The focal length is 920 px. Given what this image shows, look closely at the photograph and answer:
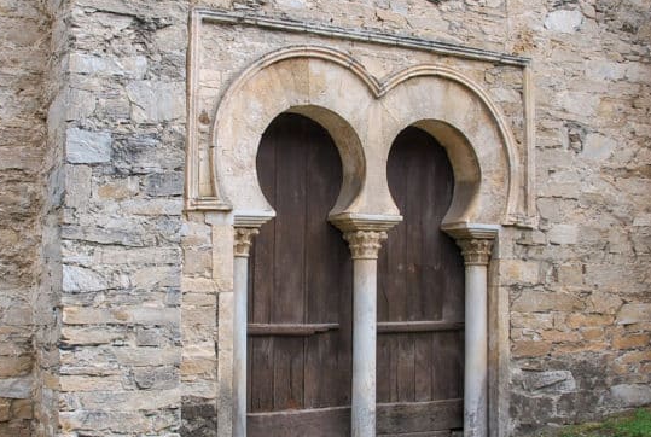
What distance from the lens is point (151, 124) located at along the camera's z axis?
5345mm

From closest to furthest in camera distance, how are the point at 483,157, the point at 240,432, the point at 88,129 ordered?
the point at 88,129
the point at 240,432
the point at 483,157

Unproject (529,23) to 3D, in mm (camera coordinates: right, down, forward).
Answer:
(1699, -1625, 7713)

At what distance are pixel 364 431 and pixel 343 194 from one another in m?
1.75

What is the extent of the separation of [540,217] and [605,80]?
1486mm

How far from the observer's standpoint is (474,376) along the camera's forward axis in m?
7.29

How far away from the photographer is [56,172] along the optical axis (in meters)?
5.26

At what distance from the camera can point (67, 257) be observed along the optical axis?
5.04 metres

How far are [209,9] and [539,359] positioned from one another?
3811 millimetres

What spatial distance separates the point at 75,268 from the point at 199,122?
152 centimetres

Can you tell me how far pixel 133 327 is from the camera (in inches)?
203

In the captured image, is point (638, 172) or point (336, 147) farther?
point (638, 172)

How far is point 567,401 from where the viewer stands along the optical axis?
7611mm

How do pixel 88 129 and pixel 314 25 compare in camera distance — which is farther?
pixel 314 25

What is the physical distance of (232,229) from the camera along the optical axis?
6194mm

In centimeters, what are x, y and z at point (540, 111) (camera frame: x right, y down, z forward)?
(179, -89, 770)

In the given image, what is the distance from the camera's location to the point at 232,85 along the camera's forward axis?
6.26 meters

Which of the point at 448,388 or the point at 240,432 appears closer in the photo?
the point at 240,432

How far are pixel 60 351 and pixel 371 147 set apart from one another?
2847mm

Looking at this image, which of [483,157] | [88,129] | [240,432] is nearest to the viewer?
[88,129]

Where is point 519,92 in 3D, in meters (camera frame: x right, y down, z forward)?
(1.60, -1.04, 7.61)

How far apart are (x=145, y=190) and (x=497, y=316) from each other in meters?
3.30

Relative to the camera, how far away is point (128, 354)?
5135mm
